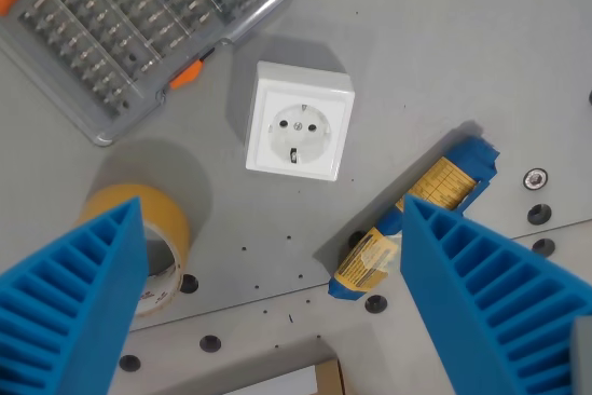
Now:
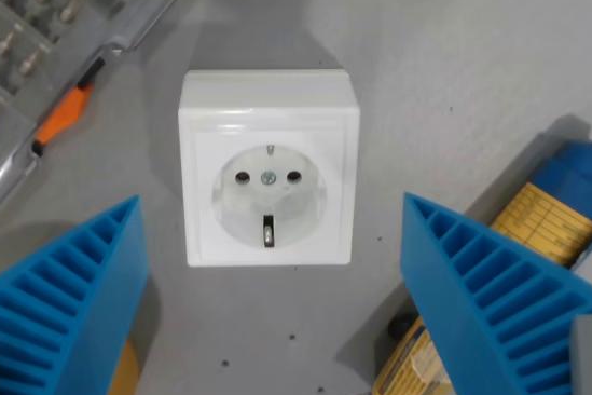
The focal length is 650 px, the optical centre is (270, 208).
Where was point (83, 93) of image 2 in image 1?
[201, 63]
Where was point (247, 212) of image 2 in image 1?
[283, 143]
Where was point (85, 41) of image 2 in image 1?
[210, 35]
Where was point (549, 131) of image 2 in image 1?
[458, 128]
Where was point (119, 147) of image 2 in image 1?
[209, 99]
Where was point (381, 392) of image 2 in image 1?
[339, 273]
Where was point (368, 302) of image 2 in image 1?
[339, 221]
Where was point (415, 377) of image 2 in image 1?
[362, 265]
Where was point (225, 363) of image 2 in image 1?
[244, 248]
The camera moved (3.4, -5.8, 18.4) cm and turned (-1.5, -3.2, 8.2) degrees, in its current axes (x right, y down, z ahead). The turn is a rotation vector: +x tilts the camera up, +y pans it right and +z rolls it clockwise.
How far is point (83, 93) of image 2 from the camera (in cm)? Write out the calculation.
Same point in image 1: (201, 63)
Lens distortion: small
Without the rotation = (201, 63) rotated by (1.5, 3.2, -8.2) degrees = (216, 55)
Disparity in x = 216 - 83 = 133 px
Pixels from centre = 216 - 270 = -54 px
Depth = (focal length · move right - pixels from centre · move ahead) / disparity = (650 · 3.4 - (-54) · 18.4) / 133 = (2210 - (-993.6)) / 133 = 3203.6 / 133 = 24.1 cm
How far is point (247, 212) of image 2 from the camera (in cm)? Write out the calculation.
Same point in image 1: (283, 143)
Lens distortion: small
Without the rotation = (283, 143) rotated by (1.5, 3.2, -8.2) degrees = (309, 122)
Disparity in y = 122 - 212 = -90 px
Pixels from centre = 122 - 208 = -86 px
Depth = (focal length · move down - pixels from centre · move ahead) / disparity = (650 · (-5.8) - (-86) · 18.4) / (-90) = (-3770 - (-1582.4)) / (-90) = -2187.6 / (-90) = 24.3 cm
